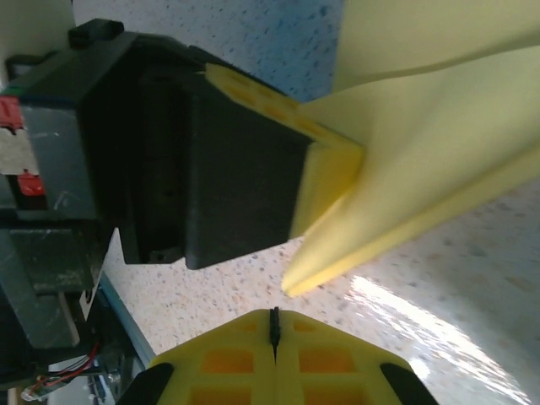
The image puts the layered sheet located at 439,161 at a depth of 3.9in.
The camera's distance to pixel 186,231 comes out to 4.0in.
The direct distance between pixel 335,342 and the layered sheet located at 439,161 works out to 2.5in.
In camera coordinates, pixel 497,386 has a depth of 3.7in.
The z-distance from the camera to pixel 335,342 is 2.8in.
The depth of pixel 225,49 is 7.6in.
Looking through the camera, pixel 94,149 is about 2.4in away.
